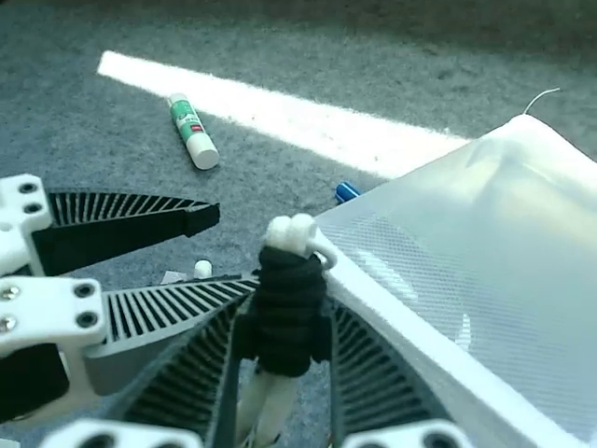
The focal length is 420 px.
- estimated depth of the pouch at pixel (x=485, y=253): 0.254 metres
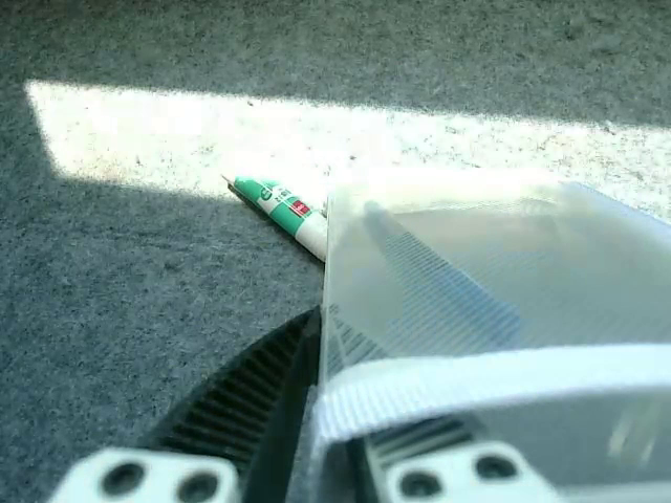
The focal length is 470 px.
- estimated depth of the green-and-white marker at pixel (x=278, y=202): 0.261 metres
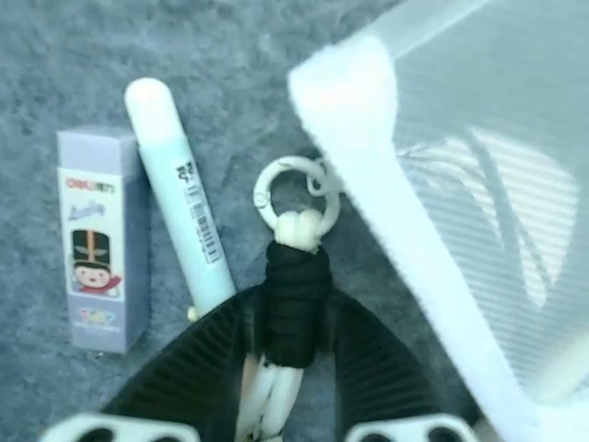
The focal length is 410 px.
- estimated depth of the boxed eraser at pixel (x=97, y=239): 0.103 metres
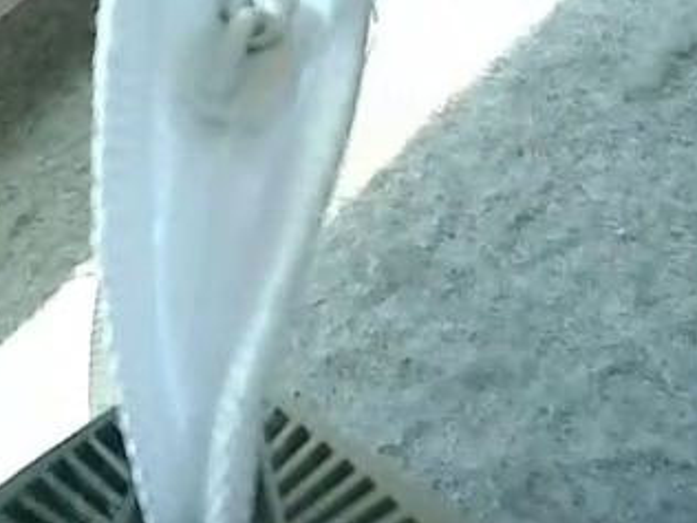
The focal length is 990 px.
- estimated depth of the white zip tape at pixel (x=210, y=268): 0.113 metres
